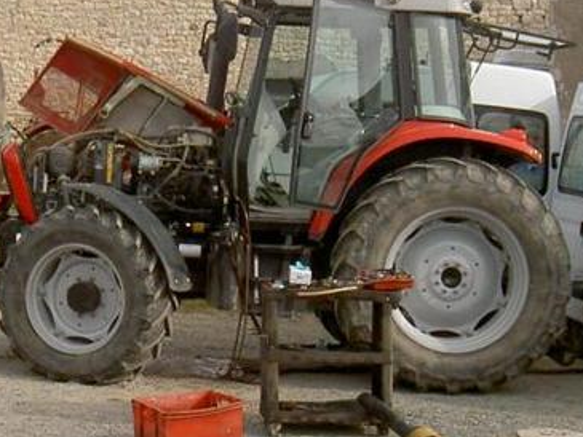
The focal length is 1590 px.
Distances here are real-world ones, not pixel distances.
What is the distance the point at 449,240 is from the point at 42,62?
17.4m

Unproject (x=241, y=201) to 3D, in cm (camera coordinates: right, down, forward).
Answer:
(-31, -10, 987)

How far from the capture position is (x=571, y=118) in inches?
472

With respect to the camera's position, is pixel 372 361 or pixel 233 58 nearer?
pixel 372 361

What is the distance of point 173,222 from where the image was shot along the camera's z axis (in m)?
10.3

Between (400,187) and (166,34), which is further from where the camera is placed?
(166,34)

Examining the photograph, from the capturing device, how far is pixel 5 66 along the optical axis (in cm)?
2649

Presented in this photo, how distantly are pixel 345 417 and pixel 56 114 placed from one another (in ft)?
11.8

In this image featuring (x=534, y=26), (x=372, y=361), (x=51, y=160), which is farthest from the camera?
(x=534, y=26)

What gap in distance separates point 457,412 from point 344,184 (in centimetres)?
165

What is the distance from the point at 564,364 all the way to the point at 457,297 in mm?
1721

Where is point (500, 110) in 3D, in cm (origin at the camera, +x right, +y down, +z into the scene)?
(190, -98, 1435)

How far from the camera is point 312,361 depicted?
8428 millimetres

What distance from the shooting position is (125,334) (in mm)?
9471

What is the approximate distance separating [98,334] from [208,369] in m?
0.96

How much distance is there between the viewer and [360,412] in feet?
26.6

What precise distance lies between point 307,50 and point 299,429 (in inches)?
103

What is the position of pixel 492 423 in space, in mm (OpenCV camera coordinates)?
(1102, 1125, 8647)

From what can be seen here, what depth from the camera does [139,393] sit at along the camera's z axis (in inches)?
369

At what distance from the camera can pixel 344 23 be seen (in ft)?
32.1

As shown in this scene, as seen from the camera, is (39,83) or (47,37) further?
(47,37)

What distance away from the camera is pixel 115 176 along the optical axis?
1020cm

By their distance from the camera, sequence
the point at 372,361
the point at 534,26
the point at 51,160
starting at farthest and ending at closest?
the point at 534,26 → the point at 51,160 → the point at 372,361
